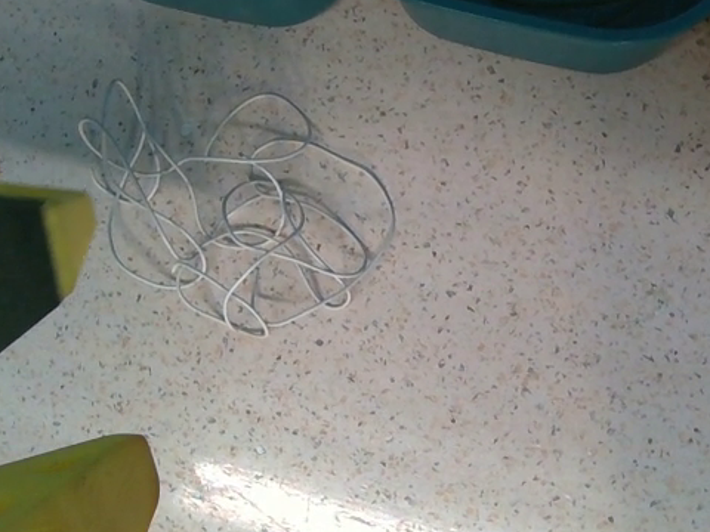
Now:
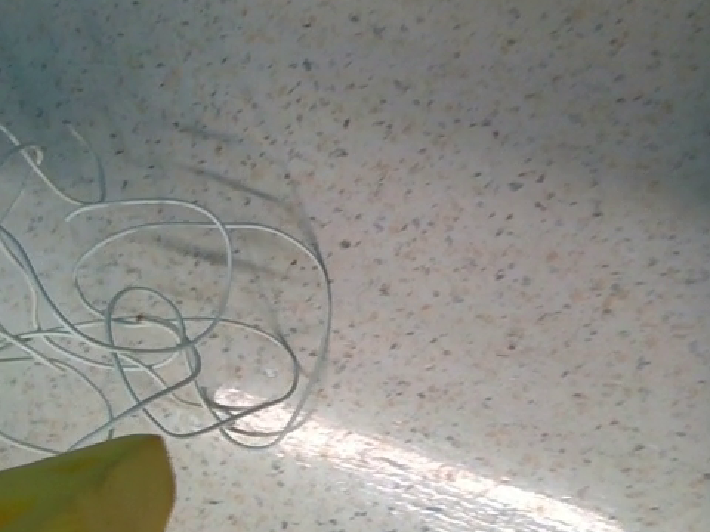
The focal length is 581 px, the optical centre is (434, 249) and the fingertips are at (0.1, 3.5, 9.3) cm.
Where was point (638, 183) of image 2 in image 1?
[543, 289]
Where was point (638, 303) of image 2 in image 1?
[548, 382]
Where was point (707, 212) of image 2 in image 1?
[597, 309]
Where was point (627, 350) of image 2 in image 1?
[542, 420]
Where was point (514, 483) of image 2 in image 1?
out of view
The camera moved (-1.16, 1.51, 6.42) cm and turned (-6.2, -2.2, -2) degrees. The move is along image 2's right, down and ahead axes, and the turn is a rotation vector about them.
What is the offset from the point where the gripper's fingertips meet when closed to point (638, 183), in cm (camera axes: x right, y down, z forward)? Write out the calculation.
Same point in image 1: (543, 289)
Lens distortion: small
With the camera's turn undone = (543, 289) rotated by (6.2, 2.2, 2) degrees = (566, 230)
Disparity in x = 566 - 638 = -72 px
Pixels from centre = 566 - 434 = 132 px
Depth = (focal length * move right - pixels from centre * move ahead) / disparity = (581 * (-1.16) - 132 * 6.42) / (-72) = (-673.96 - 847.44) / (-72) = -1521.4 / (-72) = 21.1 cm
Right of the camera = (x - centre x) * depth / focal length = (638 - 434) * 21.1 / 581 = 7.4 cm
Down from the camera = (y - centre y) * depth / focal length = (183 - 249) * 21.1 / 581 = -2.4 cm
Offset = (right, down, depth) - fingertips = (7.4, -2.4, 21.1) - (0.1, 3.5, 9.3) = (7.3, -5.9, 11.8) cm
Would the fingertips close on that exact spot? no
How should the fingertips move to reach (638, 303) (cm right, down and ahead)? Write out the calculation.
Same point in image 1: (548, 382)
Lens distortion: small
With the camera's turn undone = (548, 382) rotated by (6.2, 2.2, 2) degrees = (565, 322)
Disparity in x = 565 - 638 = -73 px
Pixels from centre = 565 - 434 = 131 px
Depth = (focal length * move right - pixels from centre * move ahead) / disparity = (581 * (-1.16) - 131 * 6.42) / (-73) = (-673.96 - 841.02) / (-73) = -1514.98 / (-73) = 20.8 cm
Right of the camera = (x - centre x) * depth / focal length = (638 - 434) * 20.8 / 581 = 7.3 cm
Down from the camera = (y - centre y) * depth / focal length = (303 - 249) * 20.8 / 581 = 1.9 cm
Offset = (right, down, depth) - fingertips = (7.3, 1.9, 20.8) - (0.1, 3.5, 9.3) = (7.2, -1.6, 11.5) cm
Would the fingertips close on that exact spot? no
